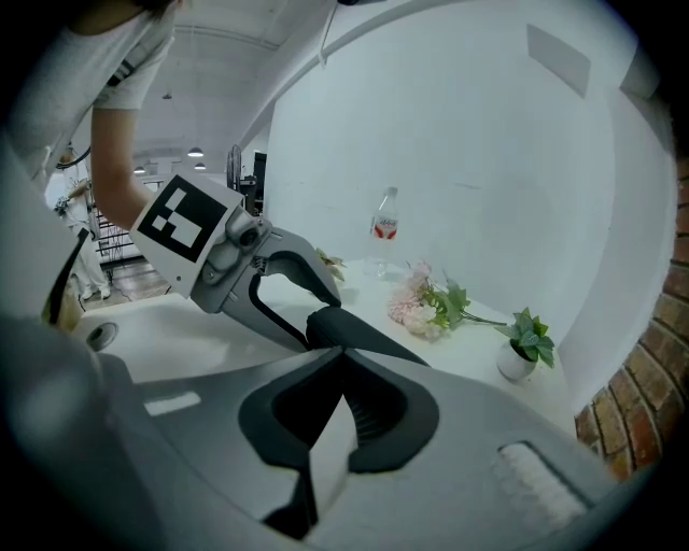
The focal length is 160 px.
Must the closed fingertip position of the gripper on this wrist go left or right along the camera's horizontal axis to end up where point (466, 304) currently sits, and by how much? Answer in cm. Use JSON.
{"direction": "right", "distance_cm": 22.2}

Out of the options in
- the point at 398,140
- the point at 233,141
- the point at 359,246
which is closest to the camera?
the point at 398,140

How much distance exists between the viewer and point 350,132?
0.681m

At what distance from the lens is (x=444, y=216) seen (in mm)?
473

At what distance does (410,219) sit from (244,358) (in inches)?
24.36

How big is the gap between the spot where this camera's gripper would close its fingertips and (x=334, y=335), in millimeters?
36

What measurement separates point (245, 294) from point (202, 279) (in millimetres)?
42

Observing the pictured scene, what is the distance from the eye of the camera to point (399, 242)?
2.014 ft

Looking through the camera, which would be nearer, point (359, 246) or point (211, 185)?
point (211, 185)

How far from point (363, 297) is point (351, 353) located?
0.222m

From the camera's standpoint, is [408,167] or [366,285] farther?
[408,167]

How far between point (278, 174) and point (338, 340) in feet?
5.711

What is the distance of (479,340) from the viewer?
0.222 m

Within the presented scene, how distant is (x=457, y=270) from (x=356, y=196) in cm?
54.5

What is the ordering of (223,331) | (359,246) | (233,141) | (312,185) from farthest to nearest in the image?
(233,141) → (312,185) → (359,246) → (223,331)

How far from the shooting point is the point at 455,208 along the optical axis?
0.440 metres

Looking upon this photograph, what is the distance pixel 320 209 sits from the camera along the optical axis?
96.9cm

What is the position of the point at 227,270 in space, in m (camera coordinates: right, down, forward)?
(-0.105, 0.000, 0.126)

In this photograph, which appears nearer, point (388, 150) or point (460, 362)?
point (460, 362)

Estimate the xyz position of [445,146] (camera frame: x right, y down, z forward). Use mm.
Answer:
(334, -414, 412)

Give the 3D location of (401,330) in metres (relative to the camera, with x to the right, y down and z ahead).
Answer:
(0.088, 0.096, 0.238)

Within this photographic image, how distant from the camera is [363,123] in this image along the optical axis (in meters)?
0.613

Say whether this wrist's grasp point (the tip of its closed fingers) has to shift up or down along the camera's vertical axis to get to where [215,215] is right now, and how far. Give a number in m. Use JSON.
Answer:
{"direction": "up", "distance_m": 0.099}

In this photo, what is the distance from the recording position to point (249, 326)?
134 mm

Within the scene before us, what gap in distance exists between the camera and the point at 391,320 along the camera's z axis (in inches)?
10.32

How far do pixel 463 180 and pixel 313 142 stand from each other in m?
0.961

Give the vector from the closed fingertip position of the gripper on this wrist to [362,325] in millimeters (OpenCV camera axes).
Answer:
(23, 0, 45)
